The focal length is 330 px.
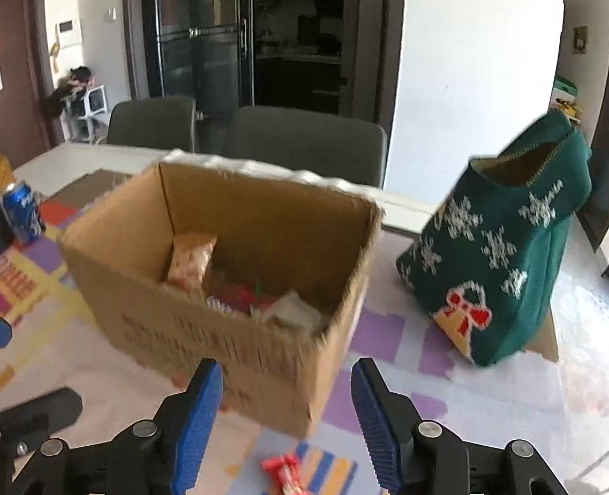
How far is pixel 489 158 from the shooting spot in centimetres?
26.5

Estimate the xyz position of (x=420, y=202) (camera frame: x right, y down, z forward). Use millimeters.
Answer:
(221, -87, 598)

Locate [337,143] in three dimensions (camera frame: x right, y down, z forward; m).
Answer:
(0.069, -0.216, 0.660)

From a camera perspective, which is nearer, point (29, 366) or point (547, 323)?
point (29, 366)

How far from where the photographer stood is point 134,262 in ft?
1.045

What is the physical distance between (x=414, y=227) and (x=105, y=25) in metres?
2.215

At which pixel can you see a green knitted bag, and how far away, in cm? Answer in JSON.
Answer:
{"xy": [504, 251], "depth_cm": 25.4}

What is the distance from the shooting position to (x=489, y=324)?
0.885 feet

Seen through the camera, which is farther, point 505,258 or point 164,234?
point 164,234

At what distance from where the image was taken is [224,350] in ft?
0.609

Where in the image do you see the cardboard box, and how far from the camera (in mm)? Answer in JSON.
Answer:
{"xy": [228, 294], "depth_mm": 368}

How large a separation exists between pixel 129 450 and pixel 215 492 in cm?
20.4

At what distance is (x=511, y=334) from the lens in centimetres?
26.3

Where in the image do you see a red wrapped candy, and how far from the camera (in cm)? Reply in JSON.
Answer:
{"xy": [286, 480], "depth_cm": 20.2}

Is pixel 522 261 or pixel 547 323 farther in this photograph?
pixel 547 323

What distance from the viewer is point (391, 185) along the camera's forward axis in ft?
4.594

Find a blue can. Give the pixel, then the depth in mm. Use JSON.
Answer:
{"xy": [23, 214], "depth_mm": 417}

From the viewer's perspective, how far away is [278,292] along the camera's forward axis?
14.21 inches

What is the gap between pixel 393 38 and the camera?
1.043 metres

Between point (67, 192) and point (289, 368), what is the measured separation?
0.728m

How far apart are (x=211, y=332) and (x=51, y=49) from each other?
251.0 cm
